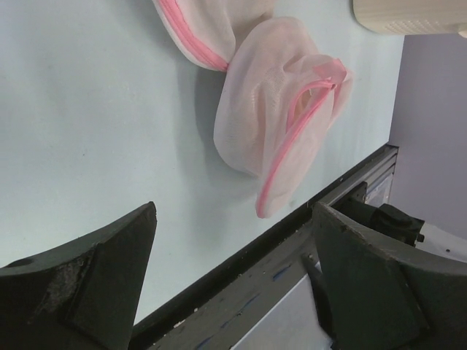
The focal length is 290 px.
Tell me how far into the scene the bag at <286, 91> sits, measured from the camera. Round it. 23 cm.
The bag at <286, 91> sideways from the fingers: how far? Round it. Right: 4 cm.
